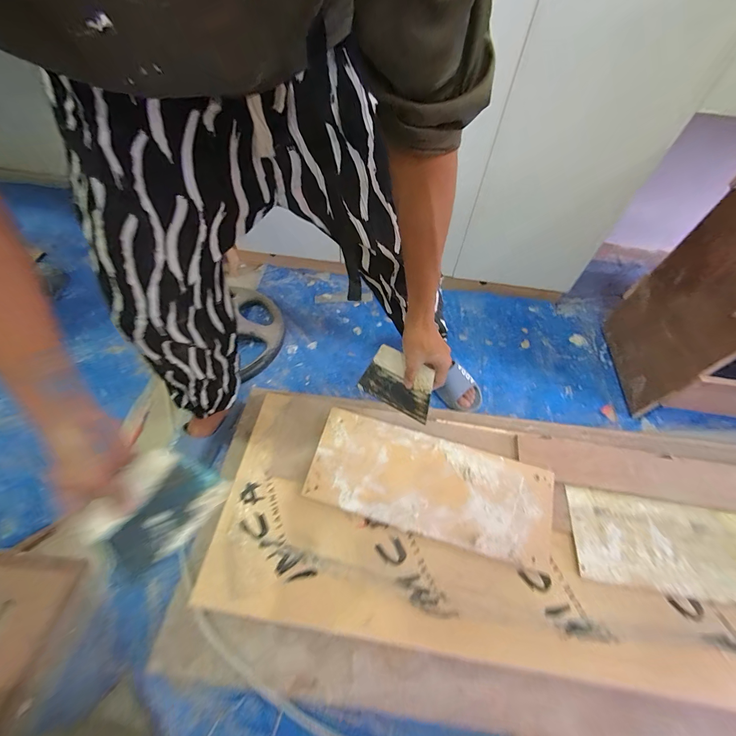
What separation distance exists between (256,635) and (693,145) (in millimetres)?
1779

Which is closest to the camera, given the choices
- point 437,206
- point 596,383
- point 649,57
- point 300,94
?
point 437,206

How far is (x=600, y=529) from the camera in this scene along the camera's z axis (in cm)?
73.1

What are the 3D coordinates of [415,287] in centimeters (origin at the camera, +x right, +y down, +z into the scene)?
(6.6, -11.3, 46.0)

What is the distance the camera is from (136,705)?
0.600 metres

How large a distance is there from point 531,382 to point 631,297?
447mm

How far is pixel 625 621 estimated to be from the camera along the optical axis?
647 millimetres

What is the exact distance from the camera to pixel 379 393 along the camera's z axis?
602 millimetres

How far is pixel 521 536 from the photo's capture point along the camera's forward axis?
698 millimetres

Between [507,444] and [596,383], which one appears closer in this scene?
[507,444]

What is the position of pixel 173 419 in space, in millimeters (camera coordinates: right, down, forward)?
(-546, 146, 926)

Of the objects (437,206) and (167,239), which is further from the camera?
(167,239)

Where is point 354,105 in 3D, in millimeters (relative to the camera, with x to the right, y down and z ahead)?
(-17, -344, 432)

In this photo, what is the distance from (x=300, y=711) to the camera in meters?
0.594

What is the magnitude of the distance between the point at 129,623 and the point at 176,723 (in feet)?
0.708

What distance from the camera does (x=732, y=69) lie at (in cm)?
66.9

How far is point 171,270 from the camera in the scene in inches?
18.99

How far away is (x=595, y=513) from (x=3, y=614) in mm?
1209

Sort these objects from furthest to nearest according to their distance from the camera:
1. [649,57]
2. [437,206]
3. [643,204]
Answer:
[643,204] > [649,57] > [437,206]

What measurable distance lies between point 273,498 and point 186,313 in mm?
441

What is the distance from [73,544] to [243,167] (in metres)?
0.836

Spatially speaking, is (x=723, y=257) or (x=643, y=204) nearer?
(x=723, y=257)

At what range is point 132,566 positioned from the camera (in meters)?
0.739
